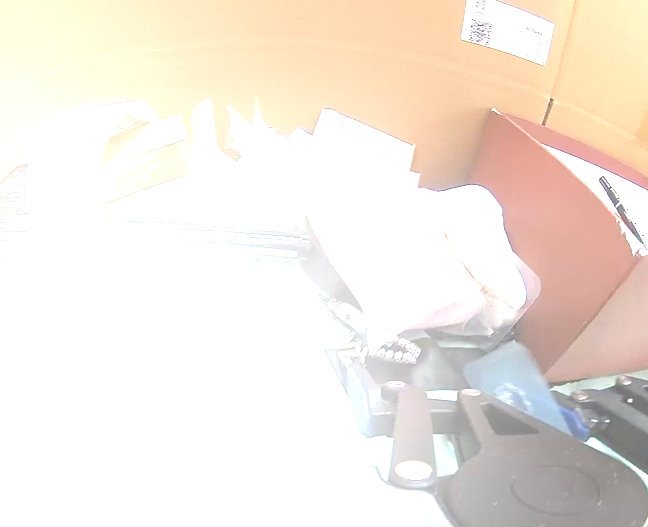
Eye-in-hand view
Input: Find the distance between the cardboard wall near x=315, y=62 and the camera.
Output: 217 millimeters
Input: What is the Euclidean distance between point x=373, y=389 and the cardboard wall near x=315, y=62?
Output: 215 millimeters
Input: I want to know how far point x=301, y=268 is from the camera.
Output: 216 millimeters
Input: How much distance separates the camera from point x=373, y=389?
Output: 103 millimeters
